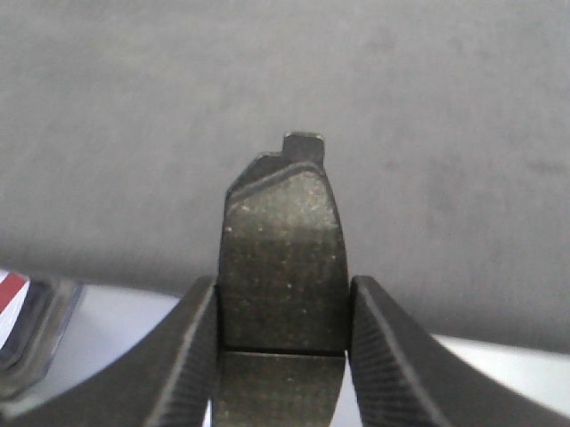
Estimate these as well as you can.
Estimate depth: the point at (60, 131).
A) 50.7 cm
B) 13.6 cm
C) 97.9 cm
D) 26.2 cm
A
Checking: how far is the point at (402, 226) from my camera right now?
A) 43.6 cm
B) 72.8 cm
A
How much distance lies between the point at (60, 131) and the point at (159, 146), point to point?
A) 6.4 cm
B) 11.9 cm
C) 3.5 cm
B
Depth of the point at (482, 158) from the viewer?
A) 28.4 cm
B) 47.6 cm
B
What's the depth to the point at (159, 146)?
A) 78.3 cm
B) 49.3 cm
B
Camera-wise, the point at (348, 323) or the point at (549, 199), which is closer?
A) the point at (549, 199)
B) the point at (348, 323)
B
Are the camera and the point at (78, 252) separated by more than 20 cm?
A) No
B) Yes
B
